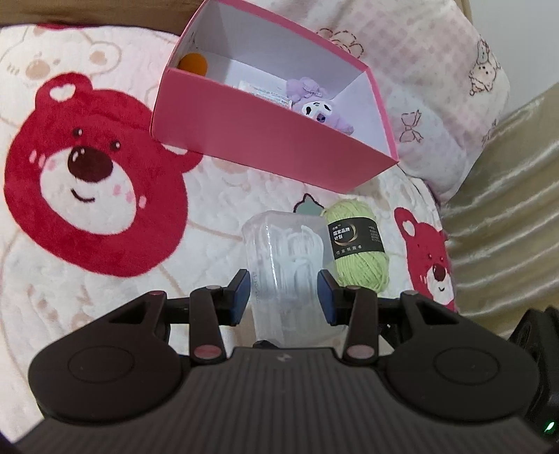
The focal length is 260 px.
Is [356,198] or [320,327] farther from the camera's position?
[356,198]

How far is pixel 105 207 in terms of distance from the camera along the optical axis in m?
0.20

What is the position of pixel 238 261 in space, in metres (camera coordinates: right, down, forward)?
(-0.044, 0.046, 0.256)

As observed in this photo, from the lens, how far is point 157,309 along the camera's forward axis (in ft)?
0.25

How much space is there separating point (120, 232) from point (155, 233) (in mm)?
34

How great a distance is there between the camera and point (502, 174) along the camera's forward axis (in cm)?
63.5

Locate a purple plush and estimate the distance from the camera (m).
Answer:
(320, 105), 0.365 m

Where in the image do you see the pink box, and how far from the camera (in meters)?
(266, 140), 0.266 meters

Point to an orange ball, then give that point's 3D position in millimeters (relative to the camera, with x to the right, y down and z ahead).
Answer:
[194, 63], at (-114, -197, 284)

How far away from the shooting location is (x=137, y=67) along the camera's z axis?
268 mm

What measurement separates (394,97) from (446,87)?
12.6 centimetres

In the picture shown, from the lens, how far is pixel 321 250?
0.17 metres

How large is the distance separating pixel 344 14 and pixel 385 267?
399mm

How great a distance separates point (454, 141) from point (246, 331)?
1.798 feet

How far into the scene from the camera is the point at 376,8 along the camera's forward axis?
1.043ft

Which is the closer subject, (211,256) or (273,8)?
(211,256)

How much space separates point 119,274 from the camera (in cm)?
18.5

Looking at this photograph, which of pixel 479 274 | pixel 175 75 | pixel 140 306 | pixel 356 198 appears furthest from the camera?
pixel 479 274

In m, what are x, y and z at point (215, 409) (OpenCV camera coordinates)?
(-0.014, 0.039, 0.040)

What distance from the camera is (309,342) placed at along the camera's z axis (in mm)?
140
